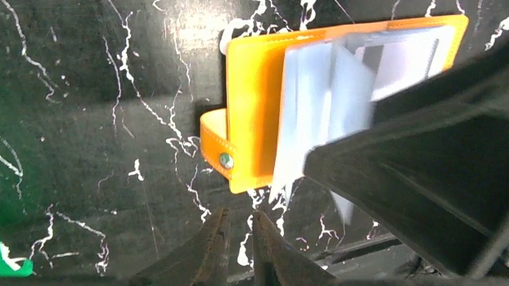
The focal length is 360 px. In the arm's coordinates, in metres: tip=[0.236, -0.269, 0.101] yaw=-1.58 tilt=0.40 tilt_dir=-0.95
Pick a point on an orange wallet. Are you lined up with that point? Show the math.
Orange wallet: pixel (237, 127)
Spot straight below the gripper: (200, 138)
Offset right in the image ≈ 0.025 m
Offset up in the image ≈ -0.002 m
Image right, in the arm's axes = (cos(yaw), sin(yaw)) = (cos(-1.58), sin(-1.58)) = (-0.009, -1.000)
Image up, in the arm's axes = (-sin(yaw), cos(yaw)) = (1.000, -0.009)
Move = offset right × image right + offset up × image up = 0.025 × (-0.009, -1.000) + (-0.002) × (1.000, -0.009) = (-0.002, -0.025) m
Target = tip + move = (0.236, -0.269) + (-0.002, -0.025) = (0.234, -0.294) m
Length of the move = √((-0.002)² + (-0.025)²) = 0.025 m
Lined up (within 0.02 m)? 0.025 ≥ 0.02, so no
